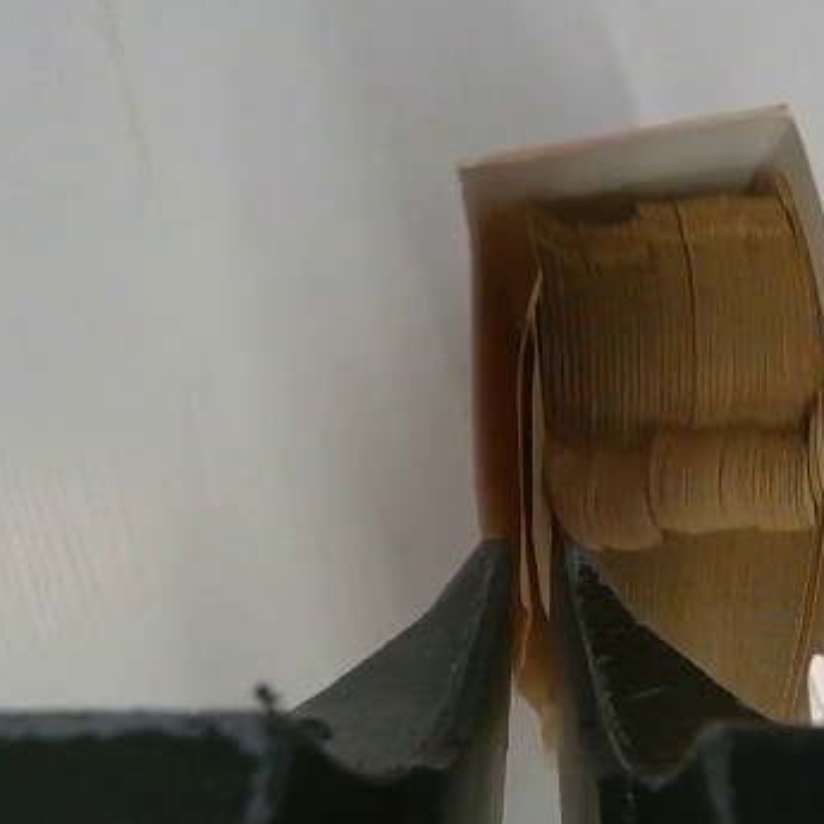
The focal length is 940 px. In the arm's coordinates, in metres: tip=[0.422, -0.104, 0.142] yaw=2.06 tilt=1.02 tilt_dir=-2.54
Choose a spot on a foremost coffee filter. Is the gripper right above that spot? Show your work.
Foremost coffee filter: pixel (526, 452)
Spot straight below the gripper: (539, 560)
Gap right in the image ≈ -0.001 m
Gap up in the image ≈ 0.017 m
Image right, in the arm's axes = (cos(yaw), sin(yaw)) = (cos(2.06), sin(2.06)) = (-0.470, 0.883)
Image up, in the arm's axes = (-sin(yaw), cos(yaw)) = (-0.883, -0.470)
Move = gap right × image right + gap up × image up = -0.001 × (-0.470, 0.883) + 0.017 × (-0.883, -0.470) = (-0.015, -0.009) m
New position = tip + move = (0.422, -0.104) + (-0.015, -0.009) = (0.407, -0.113) m
Distance to move = √((-0.015)² + (-0.009)²) = 0.017 m
Lined up (within 0.02 m)? 0.017 < 0.02, so yes
